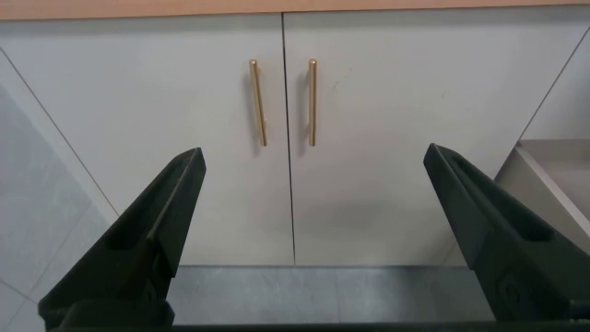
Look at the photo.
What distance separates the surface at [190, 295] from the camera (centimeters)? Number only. 79.2
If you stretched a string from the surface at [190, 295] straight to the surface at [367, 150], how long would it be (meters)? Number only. 0.617
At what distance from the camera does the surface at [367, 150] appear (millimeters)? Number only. 477
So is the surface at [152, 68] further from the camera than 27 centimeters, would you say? yes
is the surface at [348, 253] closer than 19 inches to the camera no
